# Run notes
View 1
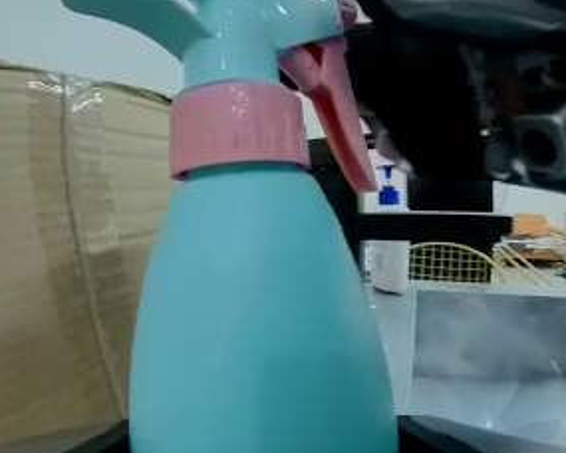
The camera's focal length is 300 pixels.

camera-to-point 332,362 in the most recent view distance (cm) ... 6.5
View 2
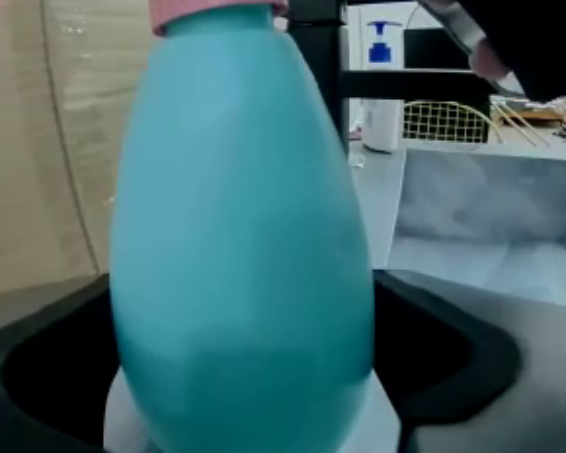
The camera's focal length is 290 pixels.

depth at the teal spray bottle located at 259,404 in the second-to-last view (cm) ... 5.8
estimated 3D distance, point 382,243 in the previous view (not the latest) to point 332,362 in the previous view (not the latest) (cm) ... 36.5
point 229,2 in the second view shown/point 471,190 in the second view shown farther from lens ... point 471,190 in the second view shown
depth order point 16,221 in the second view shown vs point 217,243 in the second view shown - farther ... point 16,221 in the second view shown
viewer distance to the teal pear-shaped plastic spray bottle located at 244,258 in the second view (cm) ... 6.4
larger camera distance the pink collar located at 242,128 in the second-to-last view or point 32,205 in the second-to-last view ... point 32,205 in the second-to-last view
